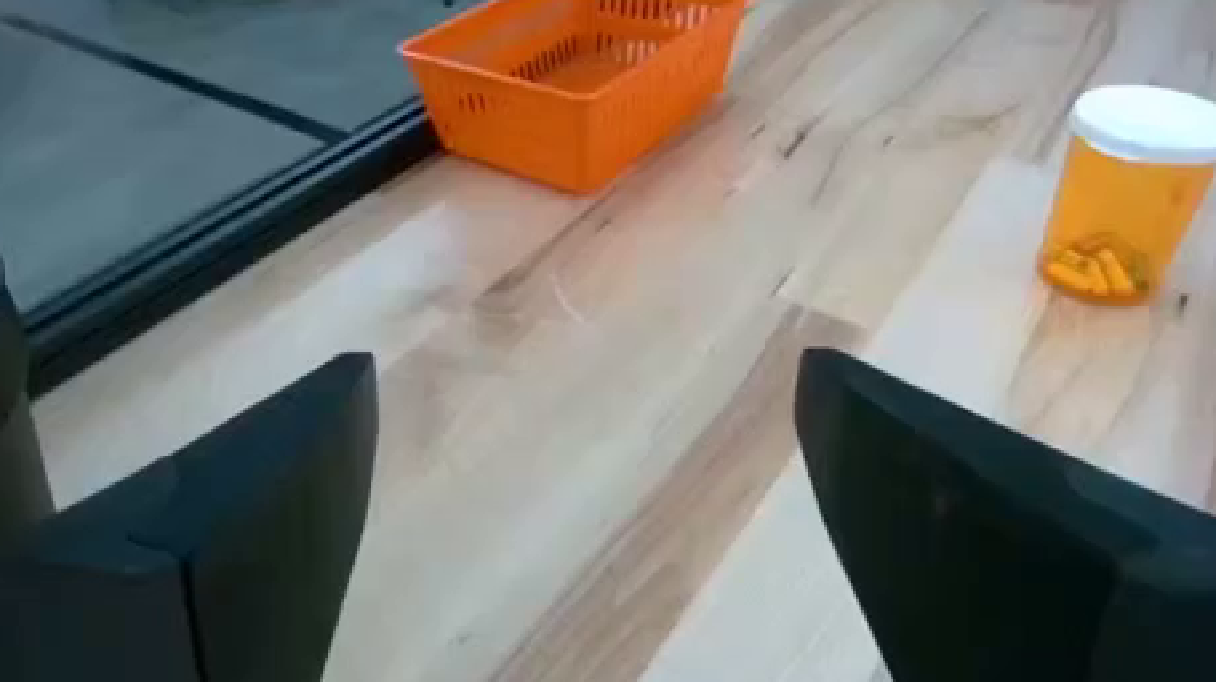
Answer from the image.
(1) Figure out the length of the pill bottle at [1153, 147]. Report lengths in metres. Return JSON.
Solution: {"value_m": 0.074}
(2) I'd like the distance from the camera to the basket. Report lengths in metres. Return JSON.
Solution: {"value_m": 0.367}
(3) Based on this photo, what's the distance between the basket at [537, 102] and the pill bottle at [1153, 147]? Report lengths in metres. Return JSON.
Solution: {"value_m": 0.217}
